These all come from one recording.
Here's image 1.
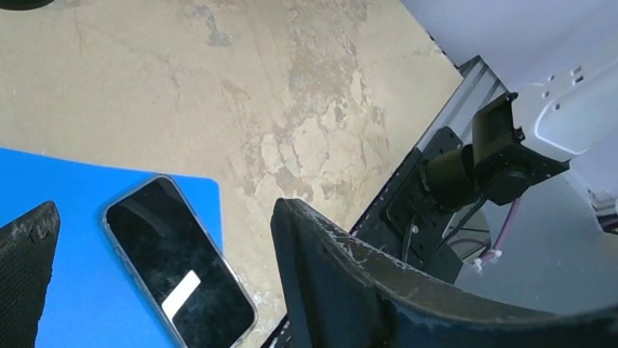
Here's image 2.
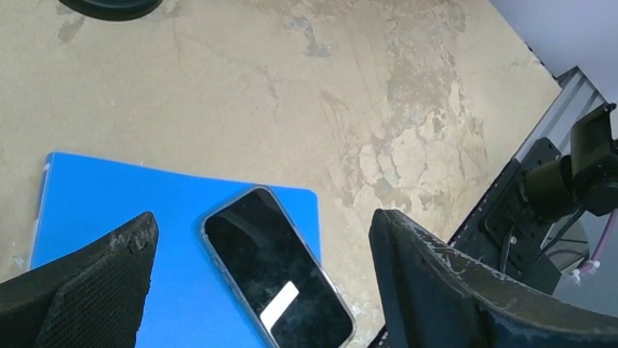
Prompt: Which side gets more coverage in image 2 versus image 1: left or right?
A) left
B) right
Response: A

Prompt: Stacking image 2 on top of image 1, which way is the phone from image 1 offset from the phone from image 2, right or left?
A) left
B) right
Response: A

